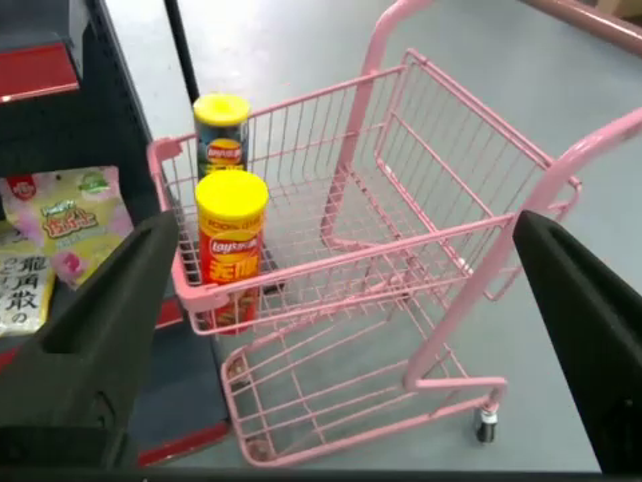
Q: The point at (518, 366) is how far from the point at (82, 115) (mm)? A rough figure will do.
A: 1183 millimetres
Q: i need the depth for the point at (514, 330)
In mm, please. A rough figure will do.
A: 1256 millimetres
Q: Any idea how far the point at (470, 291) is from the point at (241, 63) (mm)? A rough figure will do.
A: 2203 millimetres
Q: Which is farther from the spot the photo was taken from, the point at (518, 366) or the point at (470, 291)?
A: the point at (518, 366)
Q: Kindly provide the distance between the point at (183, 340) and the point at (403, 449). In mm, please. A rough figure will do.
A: 599 millimetres
